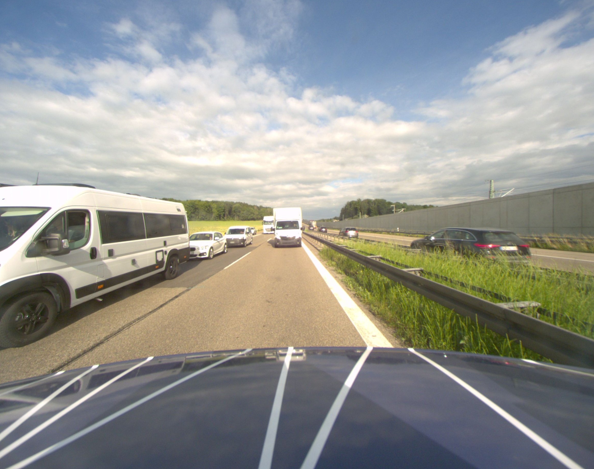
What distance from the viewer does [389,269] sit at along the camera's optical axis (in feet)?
19.2

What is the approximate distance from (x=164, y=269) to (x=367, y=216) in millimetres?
69667

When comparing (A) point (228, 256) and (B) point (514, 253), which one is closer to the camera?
(B) point (514, 253)

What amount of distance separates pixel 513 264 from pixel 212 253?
11253 millimetres

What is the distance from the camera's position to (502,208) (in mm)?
27993

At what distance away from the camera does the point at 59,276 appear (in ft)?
12.0

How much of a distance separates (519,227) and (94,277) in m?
35.4

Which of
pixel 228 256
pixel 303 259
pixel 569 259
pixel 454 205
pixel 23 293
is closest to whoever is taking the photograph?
pixel 23 293

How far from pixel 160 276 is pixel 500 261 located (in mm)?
8315

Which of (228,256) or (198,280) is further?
(228,256)

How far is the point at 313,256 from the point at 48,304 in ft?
33.3

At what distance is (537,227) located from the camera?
955 inches

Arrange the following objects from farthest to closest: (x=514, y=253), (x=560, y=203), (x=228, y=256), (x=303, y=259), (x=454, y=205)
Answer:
(x=454, y=205)
(x=560, y=203)
(x=228, y=256)
(x=303, y=259)
(x=514, y=253)

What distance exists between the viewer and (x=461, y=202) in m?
34.7

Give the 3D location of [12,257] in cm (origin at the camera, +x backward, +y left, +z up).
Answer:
(-308, 388, -32)

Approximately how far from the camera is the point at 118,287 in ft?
16.1

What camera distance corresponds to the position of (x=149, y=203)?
6.36 metres

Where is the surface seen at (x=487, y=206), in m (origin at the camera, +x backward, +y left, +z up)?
(-30.14, -23.96, 3.52)

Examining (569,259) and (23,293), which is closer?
(23,293)

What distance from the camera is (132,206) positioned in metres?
5.58

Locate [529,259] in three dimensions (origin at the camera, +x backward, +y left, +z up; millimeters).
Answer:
(-4439, -4289, -464)

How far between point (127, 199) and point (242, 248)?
43.4ft

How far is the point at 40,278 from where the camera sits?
11.0 ft
